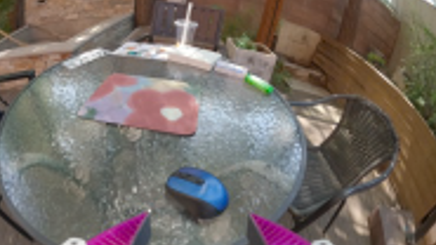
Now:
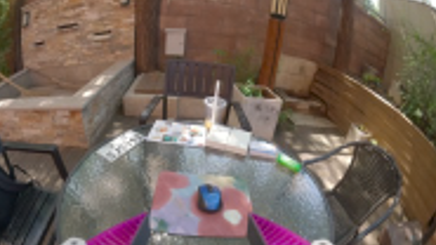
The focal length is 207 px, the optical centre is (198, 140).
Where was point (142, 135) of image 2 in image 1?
[108, 51]
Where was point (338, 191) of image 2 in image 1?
[325, 148]
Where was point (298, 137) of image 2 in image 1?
[292, 100]
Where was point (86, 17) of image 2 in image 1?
out of view
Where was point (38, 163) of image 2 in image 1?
hidden
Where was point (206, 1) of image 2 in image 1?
out of view
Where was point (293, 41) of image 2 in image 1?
[298, 9]
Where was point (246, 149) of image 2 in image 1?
[211, 65]
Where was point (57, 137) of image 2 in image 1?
hidden
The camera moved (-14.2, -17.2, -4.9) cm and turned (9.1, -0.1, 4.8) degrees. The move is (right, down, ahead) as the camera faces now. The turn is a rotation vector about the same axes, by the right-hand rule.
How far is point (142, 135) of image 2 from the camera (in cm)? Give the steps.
In image 1: (108, 51)
Lens distortion: too large to triangulate
Depth by eye ≈ 74.5 cm
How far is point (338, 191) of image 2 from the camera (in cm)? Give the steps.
In image 1: (325, 148)
Lens distortion: too large to triangulate
Depth by eye ≈ 99.4 cm
